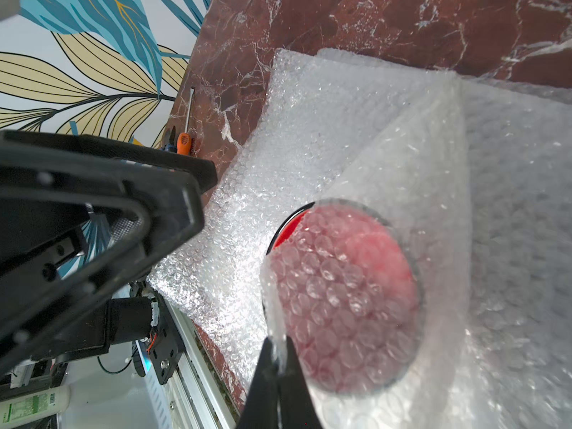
Depth to pixel (x=90, y=170), please. [cm]
5.3 centimetres.
How far from pixel (x=139, y=252) is pixel (x=90, y=170) in cm?
2.1 centimetres.
What distance separates pixel (x=130, y=98) from pixel (x=550, y=174) in cm?
64.4 centimetres.
What's the camera depth reading for pixel (x=139, y=252) in cm?
6.1 centimetres.
